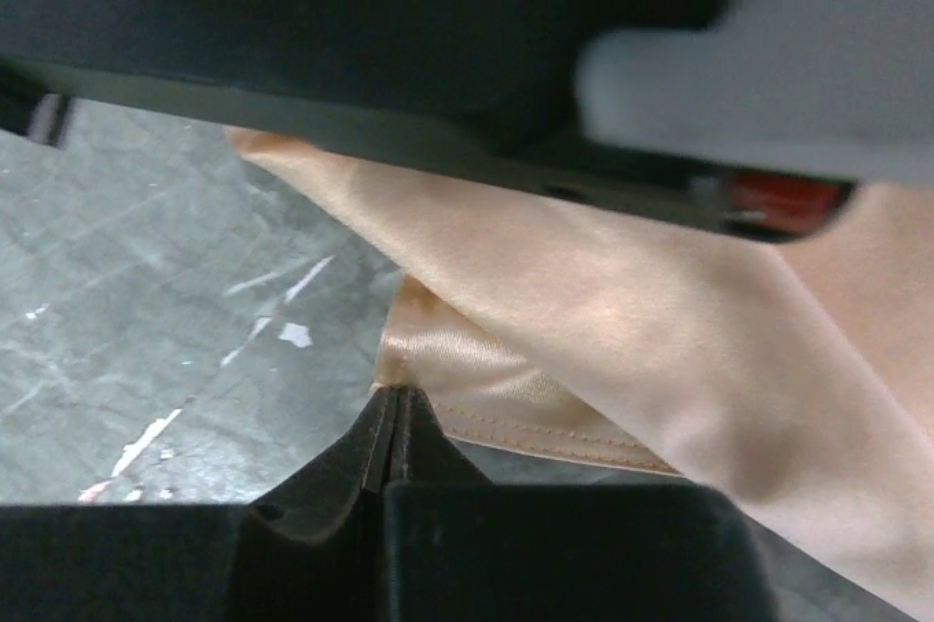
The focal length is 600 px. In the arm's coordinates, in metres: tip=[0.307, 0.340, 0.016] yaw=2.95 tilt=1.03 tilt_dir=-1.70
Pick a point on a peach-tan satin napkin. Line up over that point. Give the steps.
Peach-tan satin napkin: pixel (613, 339)
Spot straight below the gripper: (405, 402)
Offset right in the image ≈ 0.049 m
Offset up in the image ≈ 0.014 m
Image right, in the arm's axes = (cos(yaw), sin(yaw)) = (cos(2.95), sin(2.95)) = (-0.982, 0.190)
Image up, in the arm's axes = (-sin(yaw), cos(yaw)) = (-0.190, -0.982)
Move = offset right · image right + offset up · image up = 0.049 · (-0.982, 0.190) + 0.014 · (-0.190, -0.982) = (-0.051, -0.004) m
New position = tip + move = (0.307, 0.340) + (-0.051, -0.004) = (0.256, 0.336) m
Length of the move = √((-0.051)² + (-0.004)²) = 0.051 m
Lined up before moving (within 0.02 m)? 0.051 ≥ 0.02, so no
